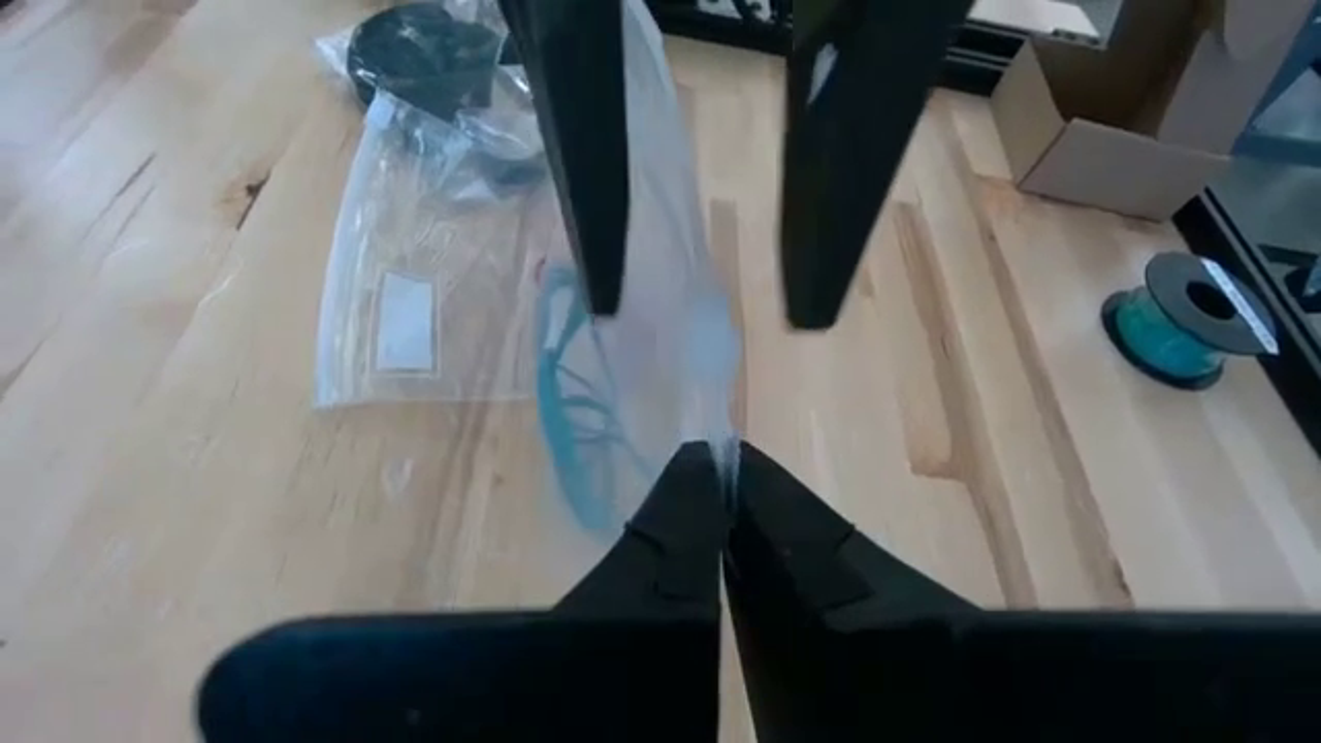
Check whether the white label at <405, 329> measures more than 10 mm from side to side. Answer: Yes
